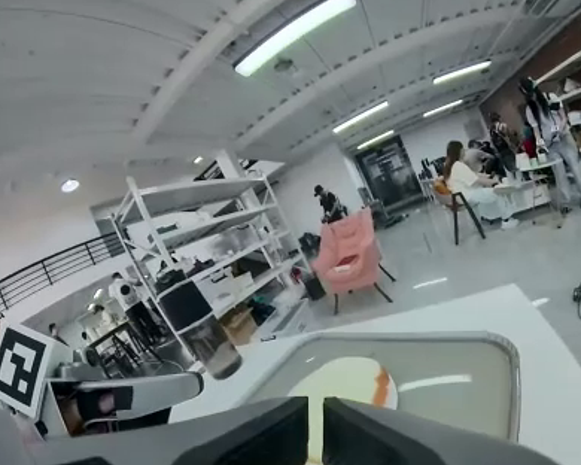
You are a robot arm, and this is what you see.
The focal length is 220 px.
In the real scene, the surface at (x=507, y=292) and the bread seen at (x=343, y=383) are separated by 0.29 m, point to point.
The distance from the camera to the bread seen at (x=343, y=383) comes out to 0.21 m.
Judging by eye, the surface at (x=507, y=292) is 0.25 m from the camera.
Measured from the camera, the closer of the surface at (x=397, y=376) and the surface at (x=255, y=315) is the surface at (x=397, y=376).
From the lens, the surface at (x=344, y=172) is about 5.51 m away.
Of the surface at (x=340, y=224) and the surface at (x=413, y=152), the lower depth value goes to the surface at (x=340, y=224).
